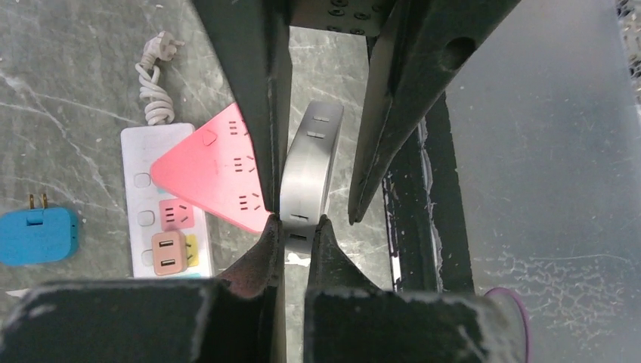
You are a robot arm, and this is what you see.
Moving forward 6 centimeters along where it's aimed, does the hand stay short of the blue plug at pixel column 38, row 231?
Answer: yes
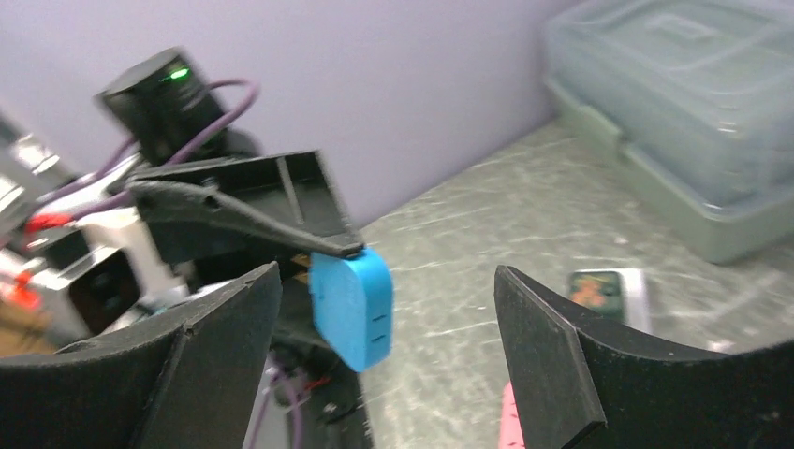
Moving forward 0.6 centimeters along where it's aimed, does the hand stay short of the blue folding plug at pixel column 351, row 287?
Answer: yes
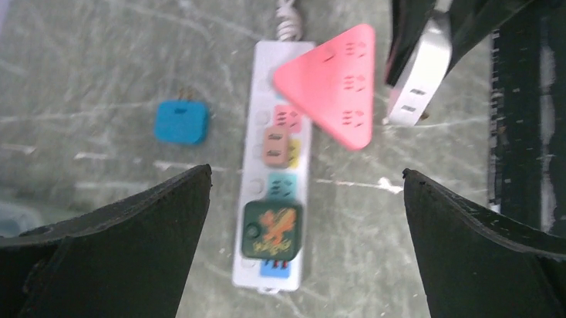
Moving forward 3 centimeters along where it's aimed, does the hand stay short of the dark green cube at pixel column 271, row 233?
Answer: yes
